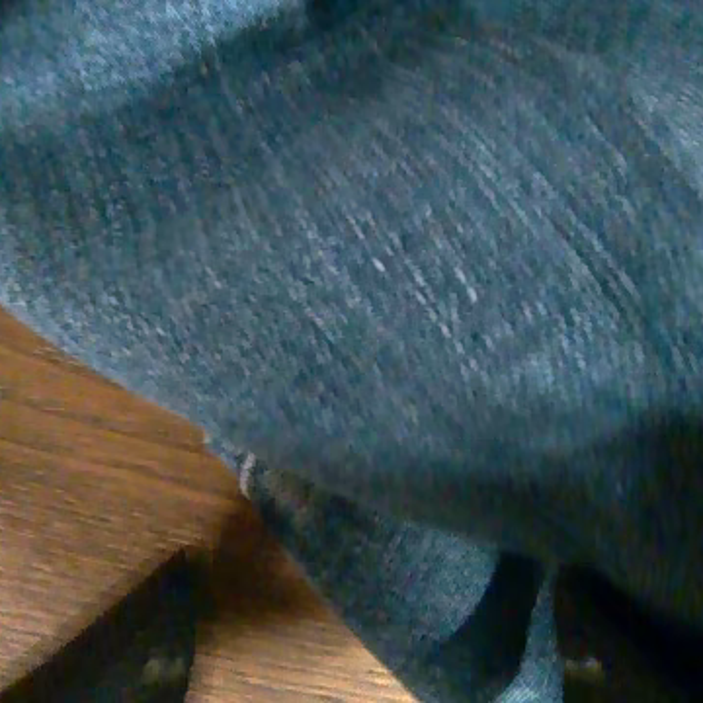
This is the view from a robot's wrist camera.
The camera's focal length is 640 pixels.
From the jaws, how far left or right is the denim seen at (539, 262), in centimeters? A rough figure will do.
right by 3
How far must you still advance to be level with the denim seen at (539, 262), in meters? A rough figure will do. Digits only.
0.03
